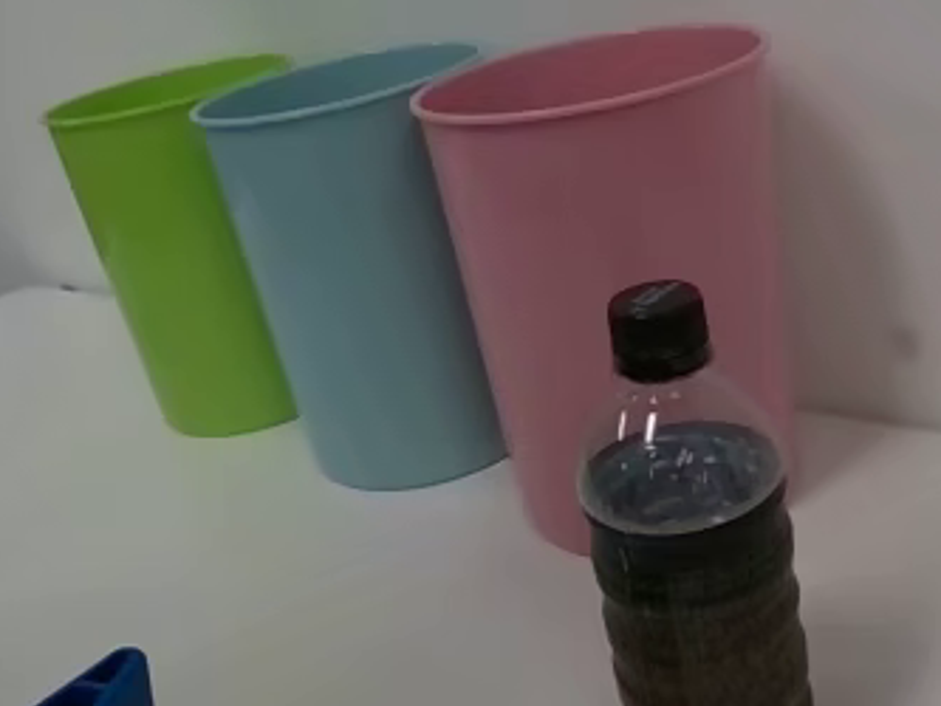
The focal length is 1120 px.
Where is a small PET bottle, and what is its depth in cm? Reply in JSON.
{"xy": [696, 554], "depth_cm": 34.9}
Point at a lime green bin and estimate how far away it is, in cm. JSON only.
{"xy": [173, 244], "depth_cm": 68.4}
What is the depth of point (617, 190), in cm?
45.2
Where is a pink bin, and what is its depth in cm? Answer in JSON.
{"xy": [623, 261], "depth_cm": 46.6}
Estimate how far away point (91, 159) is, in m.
0.67
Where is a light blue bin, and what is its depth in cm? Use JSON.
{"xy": [363, 255], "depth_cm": 57.9}
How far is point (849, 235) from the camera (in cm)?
57.0
